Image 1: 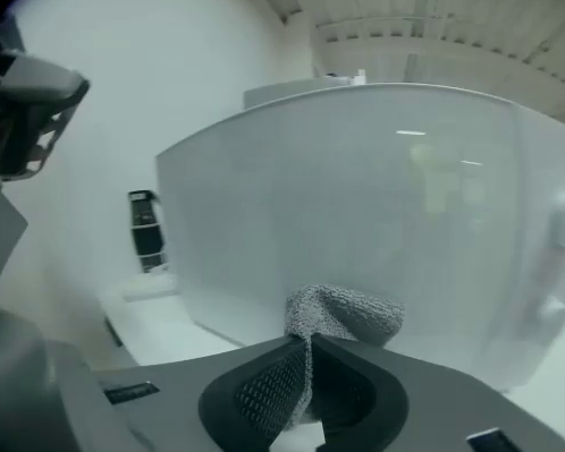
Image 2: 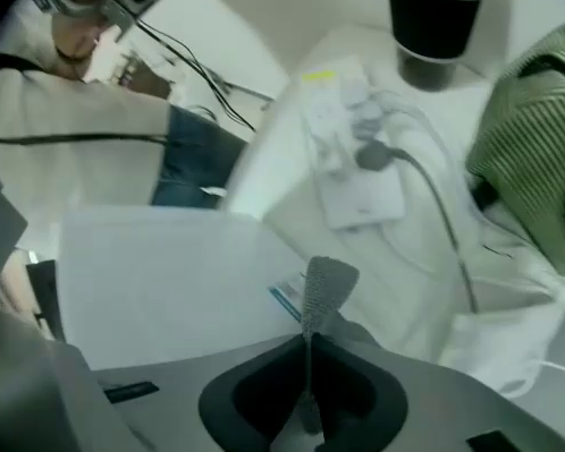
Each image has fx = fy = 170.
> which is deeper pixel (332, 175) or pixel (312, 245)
Pixel (312, 245).
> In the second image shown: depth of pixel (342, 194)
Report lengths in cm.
About 19.0 cm.
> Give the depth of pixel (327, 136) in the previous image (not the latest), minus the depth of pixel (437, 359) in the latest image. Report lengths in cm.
-2.8 cm.
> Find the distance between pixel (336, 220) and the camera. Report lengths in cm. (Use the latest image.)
About 19.4 cm.
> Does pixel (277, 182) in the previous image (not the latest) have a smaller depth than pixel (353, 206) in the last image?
Yep.
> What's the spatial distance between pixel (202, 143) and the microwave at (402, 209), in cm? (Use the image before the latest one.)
About 17.9 cm.
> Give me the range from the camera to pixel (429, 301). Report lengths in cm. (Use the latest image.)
About 14.9 cm.
